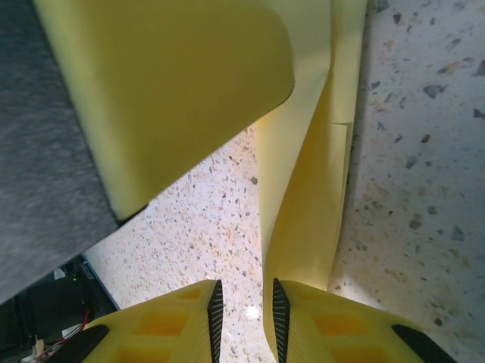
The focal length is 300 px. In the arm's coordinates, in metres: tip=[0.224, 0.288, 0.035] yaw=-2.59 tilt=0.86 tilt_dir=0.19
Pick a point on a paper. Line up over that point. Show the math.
Paper: pixel (303, 212)
Where the gripper would land: (295, 270)
Error right in the image ≈ 0.003 m
Error up in the image ≈ 0.023 m
Image right, in the arm's axes = (cos(yaw), sin(yaw)) = (cos(-2.59), sin(-2.59)) = (-0.852, -0.524)
Image up, in the arm's axes = (-sin(yaw), cos(yaw)) = (0.524, -0.852)
Move = error right * image right + error up * image up = 0.003 * (-0.852, -0.524) + 0.023 * (0.524, -0.852) = (0.009, -0.021) m
Goal = tip + move = (0.224, 0.288) + (0.009, -0.021) = (0.233, 0.267) m
Distance to move = sqrt(0.009^2 + (-0.021)^2) = 0.023 m
Lined up already (within 0.02 m)? 0.023 >= 0.02, so no
